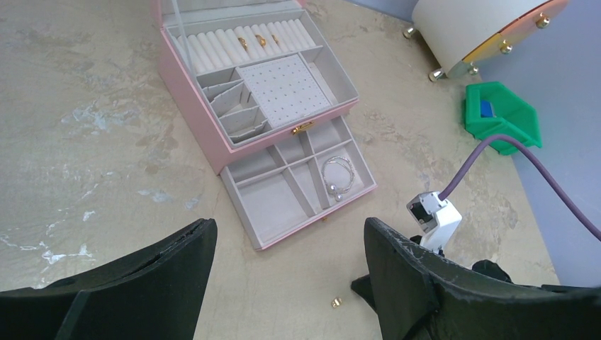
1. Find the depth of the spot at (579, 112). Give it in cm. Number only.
67.6
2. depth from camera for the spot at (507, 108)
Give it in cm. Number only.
75.2
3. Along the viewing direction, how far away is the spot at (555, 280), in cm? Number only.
68.0
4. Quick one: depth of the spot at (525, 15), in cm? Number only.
53.5
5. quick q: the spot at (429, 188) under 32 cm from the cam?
no
